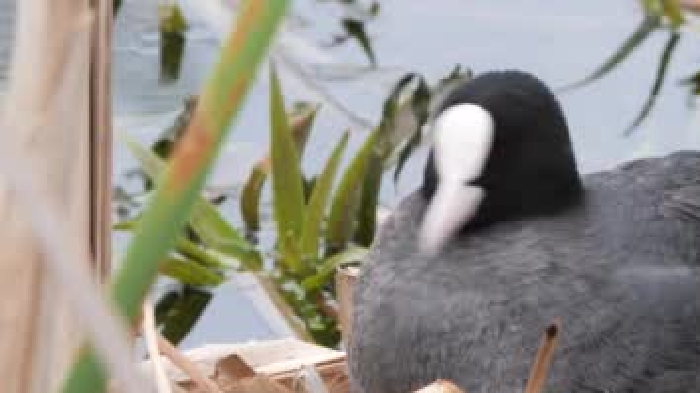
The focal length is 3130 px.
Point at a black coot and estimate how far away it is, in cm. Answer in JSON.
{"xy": [578, 265], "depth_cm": 149.7}
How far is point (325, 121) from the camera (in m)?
2.110
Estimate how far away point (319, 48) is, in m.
2.219
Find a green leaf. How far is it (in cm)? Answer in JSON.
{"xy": [285, 180], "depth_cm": 192.6}
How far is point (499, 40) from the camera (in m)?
2.144
